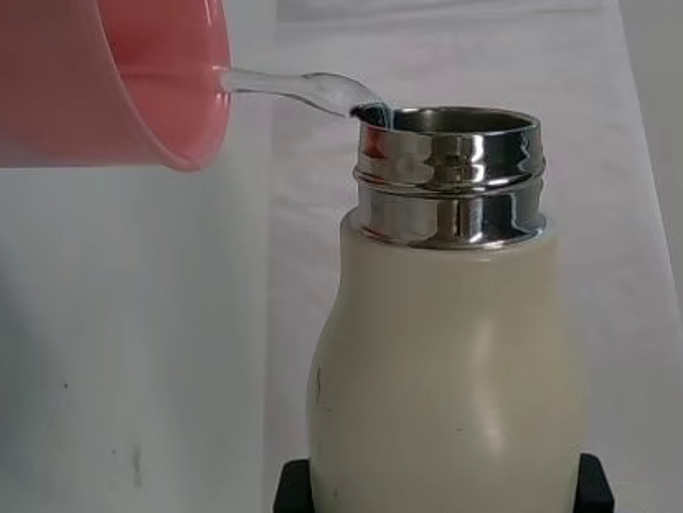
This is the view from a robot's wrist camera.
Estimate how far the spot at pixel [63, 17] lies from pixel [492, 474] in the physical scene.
Estimated: 12.0 centimetres.
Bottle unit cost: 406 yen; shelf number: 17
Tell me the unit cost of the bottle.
The bottle's unit cost is 406 yen.
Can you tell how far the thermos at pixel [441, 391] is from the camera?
Approximately 13.4 centimetres.
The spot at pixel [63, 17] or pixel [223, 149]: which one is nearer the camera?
The spot at pixel [63, 17], I think.
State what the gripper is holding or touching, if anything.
The gripper appears to be holding the cream-coloured bottle between its black fingers.
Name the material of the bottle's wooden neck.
It's shiny metal, not wood.
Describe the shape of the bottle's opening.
Round, like a ring.
